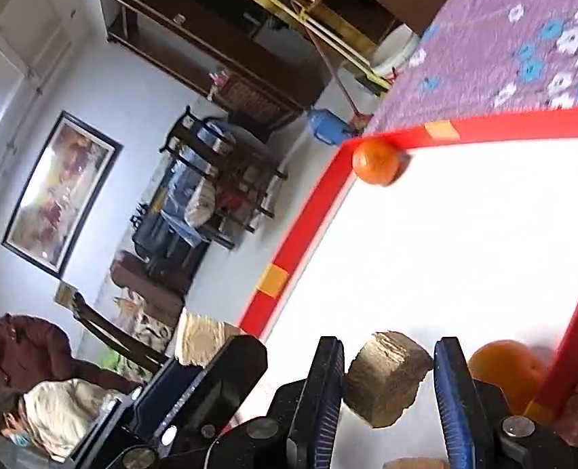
Question: What depth would a depth sensor at the camera report for the surface at x=103, y=19? Answer in metres.
Answer: 4.00 m

Question: What depth would a depth sensor at the camera report for the surface at x=90, y=218? Answer in metres.
Answer: 4.74 m

Question: What depth would a depth sensor at the camera report for the surface at x=223, y=312? Answer in metres.
Answer: 3.11 m

